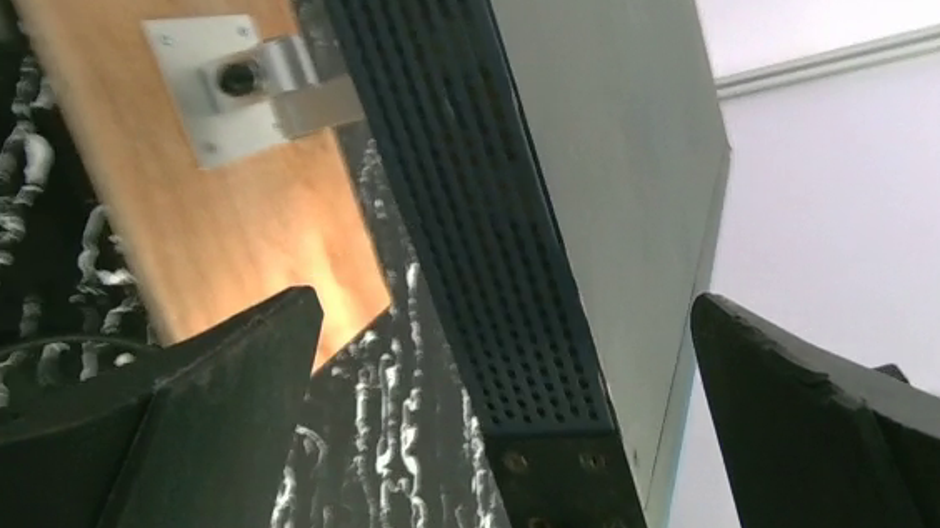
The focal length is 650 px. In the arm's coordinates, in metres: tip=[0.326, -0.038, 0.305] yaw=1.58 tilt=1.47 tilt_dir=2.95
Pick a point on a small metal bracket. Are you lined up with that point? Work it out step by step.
Small metal bracket: pixel (249, 94)
Going straight down, the gripper lands: left of the image
Gap right in the image ≈ 0.109 m
Gap up in the image ≈ 0.221 m
Image right, in the arm's axes = (cos(yaw), sin(yaw)) = (cos(1.58), sin(1.58)) = (-0.009, 1.000)
Image up, in the arm's axes = (-sin(yaw), cos(yaw)) = (-1.000, -0.009)
Move = gap right × image right + gap up × image up = 0.109 × (-0.009, 1.000) + 0.221 × (-1.000, -0.009) = (-0.222, 0.107) m
Target = tip + move = (0.326, -0.038) + (-0.222, 0.107) = (0.104, 0.069) m
Distance to move = √((-0.222)² + 0.107²) = 0.246 m
Lined up (within 0.02 m)? 0.246 ≥ 0.02, so no
